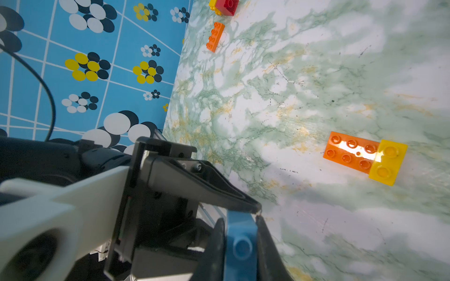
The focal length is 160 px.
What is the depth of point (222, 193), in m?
0.110
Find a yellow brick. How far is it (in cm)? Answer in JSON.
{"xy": [391, 152], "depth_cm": 12.3}
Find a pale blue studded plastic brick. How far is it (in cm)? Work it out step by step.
Position in the image: (241, 256)
Opposite edges: (226, 245), (256, 247)
Span in pixels = √((256 − 226)² + (247 − 245)²) = 30 px
Physical span ≈ 1.5 cm
Depth = focal length × physical span / span in pixels = 160 × 1.5 / 30 = 8.0 cm
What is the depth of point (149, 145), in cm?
12.8
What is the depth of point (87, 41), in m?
0.458
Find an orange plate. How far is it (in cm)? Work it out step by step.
Position in the image: (352, 151)
Opposite edges: (345, 165), (355, 137)
Span in pixels = √((355 − 345)² + (165 − 137)²) = 30 px
Physical span ≈ 3.1 cm
Depth = focal length × physical span / span in pixels = 160 × 3.1 / 30 = 16.5 cm
